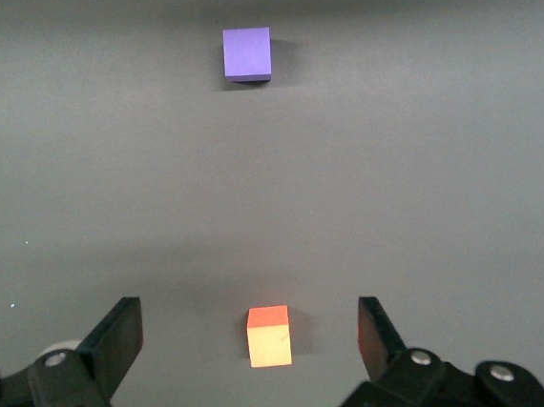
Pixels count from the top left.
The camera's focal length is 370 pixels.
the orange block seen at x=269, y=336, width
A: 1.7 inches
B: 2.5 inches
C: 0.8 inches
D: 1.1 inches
B

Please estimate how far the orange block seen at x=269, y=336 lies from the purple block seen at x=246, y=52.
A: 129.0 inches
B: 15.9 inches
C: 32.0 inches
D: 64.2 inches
B

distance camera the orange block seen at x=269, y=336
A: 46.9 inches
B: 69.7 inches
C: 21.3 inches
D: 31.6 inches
C

